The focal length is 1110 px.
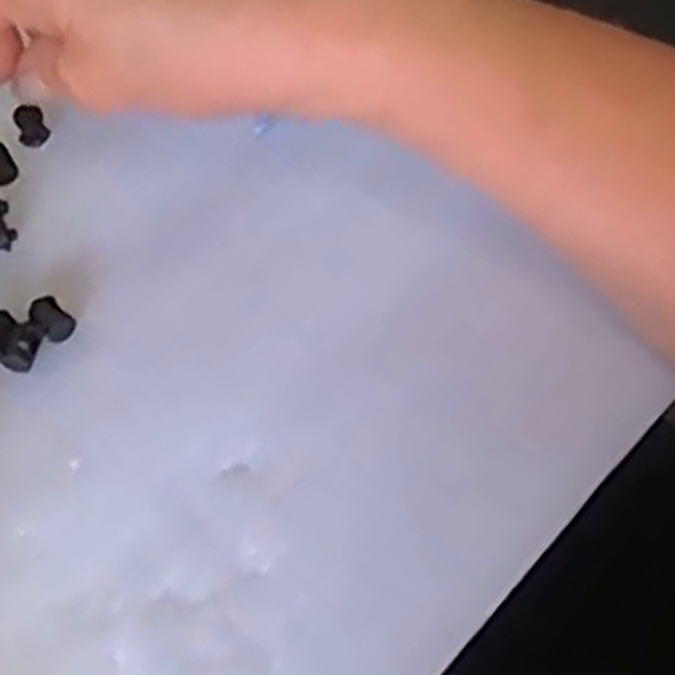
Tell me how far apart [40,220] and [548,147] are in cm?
16.2

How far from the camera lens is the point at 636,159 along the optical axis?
0.292 meters

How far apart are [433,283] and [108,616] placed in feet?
0.436

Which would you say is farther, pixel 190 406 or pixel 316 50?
pixel 190 406

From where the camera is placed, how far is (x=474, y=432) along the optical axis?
326 millimetres

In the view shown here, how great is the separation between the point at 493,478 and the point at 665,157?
101 millimetres

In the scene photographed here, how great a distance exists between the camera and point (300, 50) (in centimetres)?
28.1

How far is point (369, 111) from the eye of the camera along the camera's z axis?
0.293 m

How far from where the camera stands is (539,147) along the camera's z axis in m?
0.294

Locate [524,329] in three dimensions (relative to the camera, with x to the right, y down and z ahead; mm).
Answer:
(56, -3, 336)

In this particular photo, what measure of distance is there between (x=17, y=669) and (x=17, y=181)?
150mm

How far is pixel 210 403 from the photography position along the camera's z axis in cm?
32.8

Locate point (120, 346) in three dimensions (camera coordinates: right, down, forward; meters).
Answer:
(-0.065, 0.003, 0.333)

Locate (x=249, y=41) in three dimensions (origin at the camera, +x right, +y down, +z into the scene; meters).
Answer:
(-0.023, -0.076, 0.279)

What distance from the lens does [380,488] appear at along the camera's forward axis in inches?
12.60

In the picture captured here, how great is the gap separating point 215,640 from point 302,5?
166mm

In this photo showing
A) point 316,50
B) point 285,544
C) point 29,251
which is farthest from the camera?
point 29,251

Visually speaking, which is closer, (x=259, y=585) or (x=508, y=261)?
(x=259, y=585)

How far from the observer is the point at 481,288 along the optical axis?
0.340 meters

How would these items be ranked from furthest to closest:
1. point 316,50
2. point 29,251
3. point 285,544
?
point 29,251, point 285,544, point 316,50

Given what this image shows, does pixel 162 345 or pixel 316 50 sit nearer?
pixel 316 50

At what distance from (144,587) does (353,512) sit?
6.0cm

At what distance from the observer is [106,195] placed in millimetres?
353
